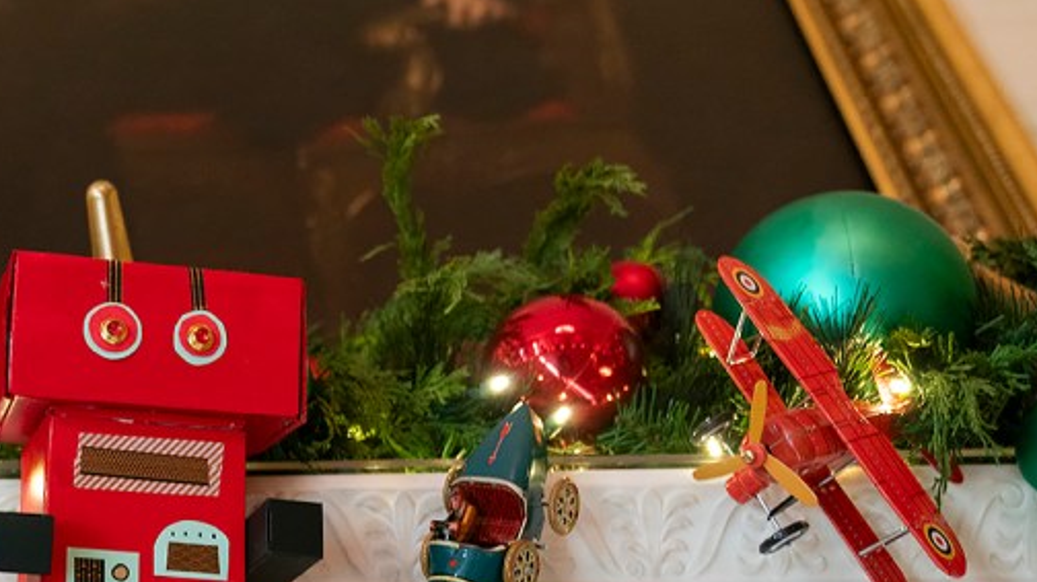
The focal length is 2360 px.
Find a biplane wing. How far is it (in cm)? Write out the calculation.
Location: (846, 414)
Opposite edges: (727, 258), (961, 574)
Size in the image = √((961 − 727)² + (574 − 258)²) = 393 px
Actual size ≈ 22.2 cm
Depth = focal length × actual size ÷ size in the image = 2360 × 22.2 ÷ 393 = 133.3 cm
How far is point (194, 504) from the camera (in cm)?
131.9
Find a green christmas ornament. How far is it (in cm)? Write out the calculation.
Location: (861, 262)
Opposite edges: (739, 241), (974, 284)
Size in the image = √((974 − 739)² + (284 − 241)²) = 239 px
Actual size ≈ 14.8 cm
Depth = focal length × actual size ÷ size in the image = 2360 × 14.8 ÷ 239 = 146.1 cm
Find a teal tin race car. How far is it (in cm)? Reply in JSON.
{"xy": [484, 568], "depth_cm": 129.8}
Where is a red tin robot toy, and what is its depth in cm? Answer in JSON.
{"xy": [138, 531], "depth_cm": 130.6}
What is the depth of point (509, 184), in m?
1.814
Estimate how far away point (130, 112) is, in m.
1.878
